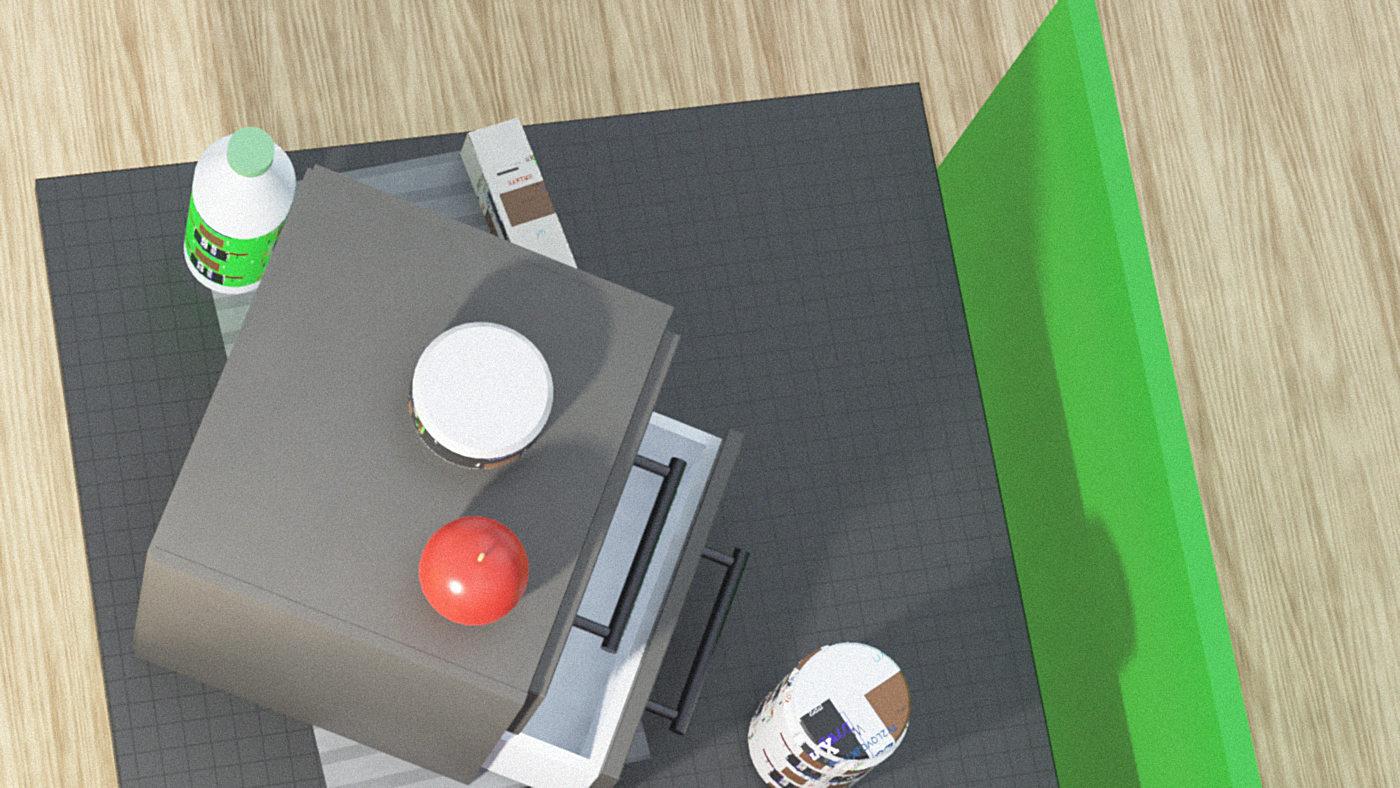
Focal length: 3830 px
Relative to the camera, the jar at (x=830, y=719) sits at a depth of 2.5 m.
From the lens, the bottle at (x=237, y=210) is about 2.5 m away.
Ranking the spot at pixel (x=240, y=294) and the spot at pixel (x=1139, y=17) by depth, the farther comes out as the spot at pixel (x=1139, y=17).
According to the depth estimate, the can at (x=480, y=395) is 2.3 m from the camera.
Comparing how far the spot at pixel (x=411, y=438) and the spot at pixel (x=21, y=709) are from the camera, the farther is the spot at pixel (x=21, y=709).
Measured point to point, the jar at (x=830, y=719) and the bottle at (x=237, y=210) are 0.5 m apart.
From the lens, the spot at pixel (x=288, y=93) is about 3.3 m away.
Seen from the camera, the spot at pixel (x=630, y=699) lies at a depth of 2.5 m.
